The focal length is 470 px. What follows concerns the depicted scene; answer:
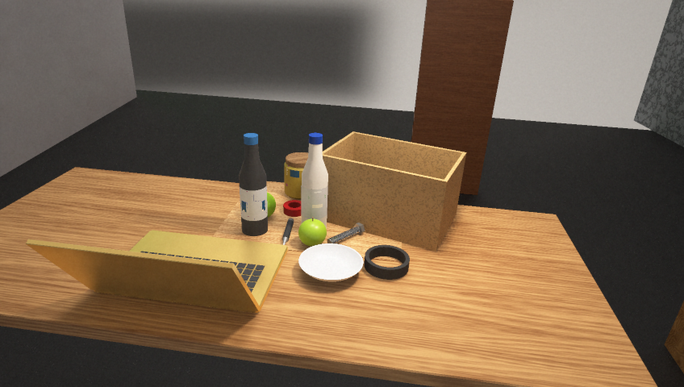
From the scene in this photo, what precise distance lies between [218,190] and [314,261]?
0.438m

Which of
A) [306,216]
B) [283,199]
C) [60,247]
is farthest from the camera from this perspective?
[283,199]

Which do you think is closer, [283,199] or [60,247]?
[60,247]

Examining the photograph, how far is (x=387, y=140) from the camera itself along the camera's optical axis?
3.920ft

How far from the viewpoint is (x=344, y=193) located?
1.081 m

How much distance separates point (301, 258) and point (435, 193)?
31.1 centimetres

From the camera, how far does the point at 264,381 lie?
6.027 feet

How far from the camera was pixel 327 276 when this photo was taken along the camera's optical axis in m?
0.925

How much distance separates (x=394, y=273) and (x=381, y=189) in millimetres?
201

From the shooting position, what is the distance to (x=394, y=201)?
3.386ft

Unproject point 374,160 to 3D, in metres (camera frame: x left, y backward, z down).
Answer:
(-0.086, -1.233, -0.086)

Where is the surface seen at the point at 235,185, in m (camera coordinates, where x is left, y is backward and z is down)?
(0.297, -1.304, -0.021)

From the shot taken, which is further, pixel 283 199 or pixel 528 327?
pixel 283 199

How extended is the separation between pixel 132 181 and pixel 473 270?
3.078 feet

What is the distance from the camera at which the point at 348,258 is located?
0.977m

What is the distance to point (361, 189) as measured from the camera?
3.465ft

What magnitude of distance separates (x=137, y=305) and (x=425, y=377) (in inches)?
20.22

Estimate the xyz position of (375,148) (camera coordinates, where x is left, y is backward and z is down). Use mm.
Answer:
(-88, -1218, -117)

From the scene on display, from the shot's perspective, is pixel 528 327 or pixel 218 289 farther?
pixel 528 327

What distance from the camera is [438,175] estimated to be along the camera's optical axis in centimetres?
117.2

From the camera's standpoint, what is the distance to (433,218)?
1.007 meters

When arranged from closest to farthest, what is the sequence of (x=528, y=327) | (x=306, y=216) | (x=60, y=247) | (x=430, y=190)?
1. (x=60, y=247)
2. (x=528, y=327)
3. (x=430, y=190)
4. (x=306, y=216)

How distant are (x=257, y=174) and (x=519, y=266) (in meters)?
0.595
